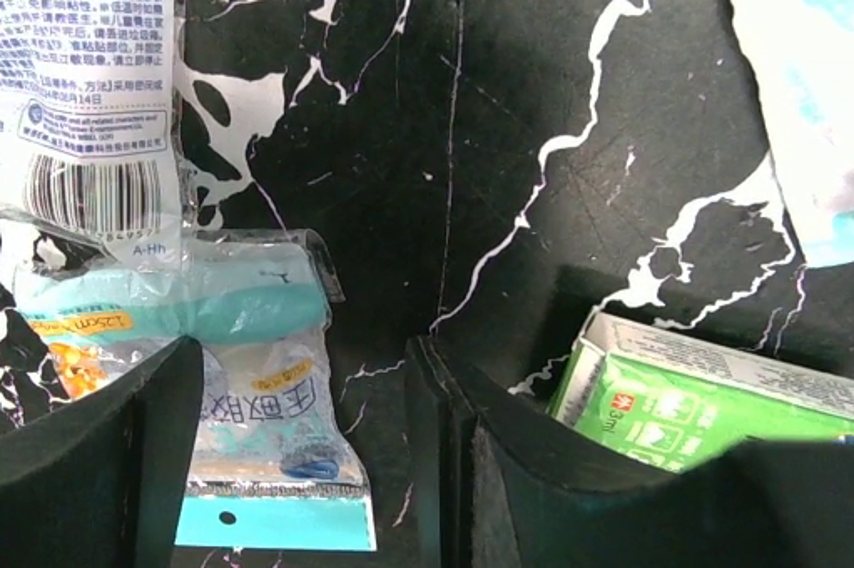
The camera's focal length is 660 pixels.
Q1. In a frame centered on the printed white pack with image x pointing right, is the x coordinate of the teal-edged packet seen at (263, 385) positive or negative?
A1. positive

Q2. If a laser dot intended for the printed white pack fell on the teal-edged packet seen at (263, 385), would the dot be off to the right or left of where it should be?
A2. right

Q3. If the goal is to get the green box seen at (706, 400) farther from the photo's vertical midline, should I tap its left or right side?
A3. left

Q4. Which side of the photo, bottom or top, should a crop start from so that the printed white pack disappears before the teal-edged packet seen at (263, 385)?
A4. top

